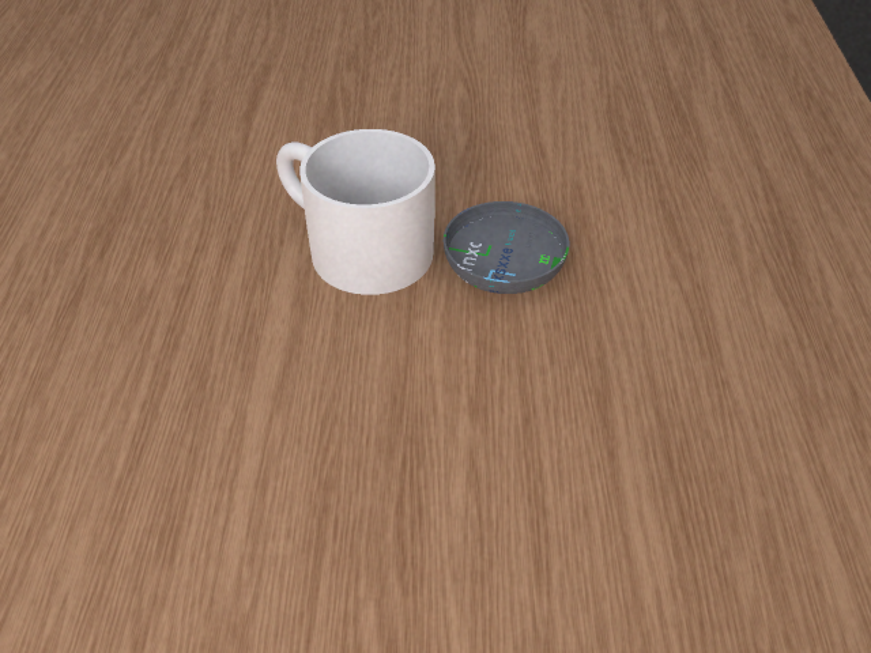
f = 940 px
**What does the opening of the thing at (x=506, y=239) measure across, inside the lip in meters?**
0.071 m.

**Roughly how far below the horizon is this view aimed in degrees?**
45°.

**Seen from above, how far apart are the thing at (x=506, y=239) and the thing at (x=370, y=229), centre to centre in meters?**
0.079 m.

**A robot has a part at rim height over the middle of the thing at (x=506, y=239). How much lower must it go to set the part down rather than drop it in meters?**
0.009 m.

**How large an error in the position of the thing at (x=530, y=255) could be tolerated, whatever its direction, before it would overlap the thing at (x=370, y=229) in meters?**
0.006 m.

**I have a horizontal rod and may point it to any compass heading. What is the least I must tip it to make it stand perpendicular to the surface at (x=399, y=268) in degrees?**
1°.

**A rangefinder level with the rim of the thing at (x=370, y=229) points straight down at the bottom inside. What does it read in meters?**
0.060 m.

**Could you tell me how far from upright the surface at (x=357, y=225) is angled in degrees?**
0°.

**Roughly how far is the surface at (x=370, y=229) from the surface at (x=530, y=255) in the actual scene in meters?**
0.106 m.

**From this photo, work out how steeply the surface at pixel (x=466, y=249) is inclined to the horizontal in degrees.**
0°.

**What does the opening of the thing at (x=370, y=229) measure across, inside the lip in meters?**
0.068 m.

